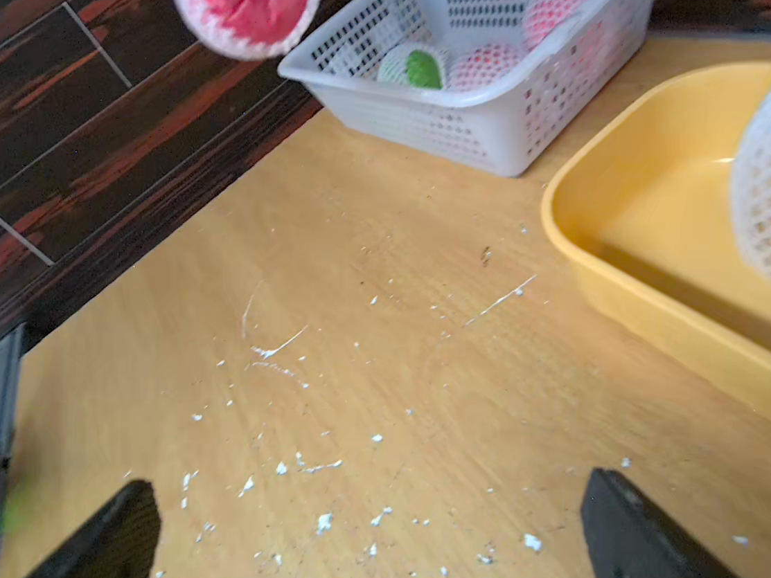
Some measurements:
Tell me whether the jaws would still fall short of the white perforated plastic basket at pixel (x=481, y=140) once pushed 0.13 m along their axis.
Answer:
yes
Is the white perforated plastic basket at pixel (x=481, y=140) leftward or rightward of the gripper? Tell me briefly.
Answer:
Should be right.
